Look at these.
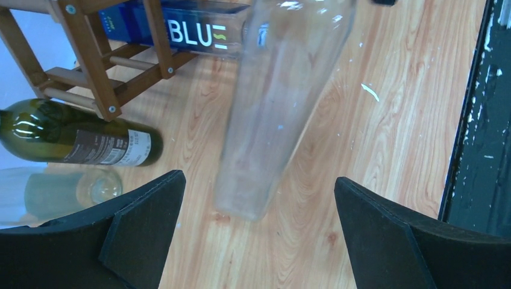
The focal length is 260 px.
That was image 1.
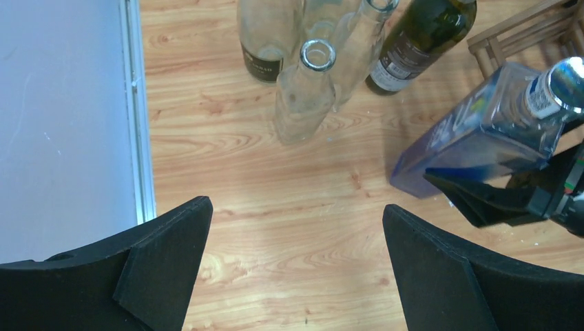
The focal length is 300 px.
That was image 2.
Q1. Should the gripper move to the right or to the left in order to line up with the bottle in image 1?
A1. left

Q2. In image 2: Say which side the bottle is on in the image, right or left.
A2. right

